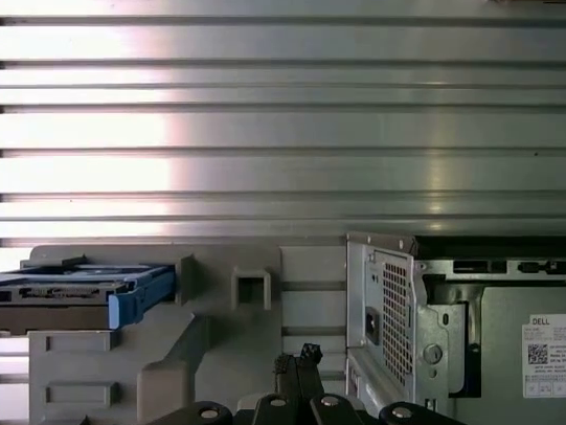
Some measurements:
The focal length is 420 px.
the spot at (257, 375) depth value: 35.6 cm.
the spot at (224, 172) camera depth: 36.6 cm.
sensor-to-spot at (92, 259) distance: 35.3 cm.
